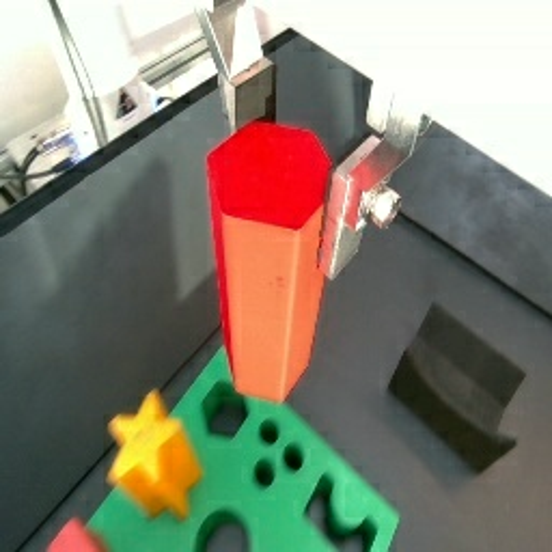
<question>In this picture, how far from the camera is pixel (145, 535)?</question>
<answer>31.1 cm.</answer>
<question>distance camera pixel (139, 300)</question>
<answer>41.1 cm.</answer>
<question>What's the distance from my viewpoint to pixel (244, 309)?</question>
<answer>13.8 cm.</answer>
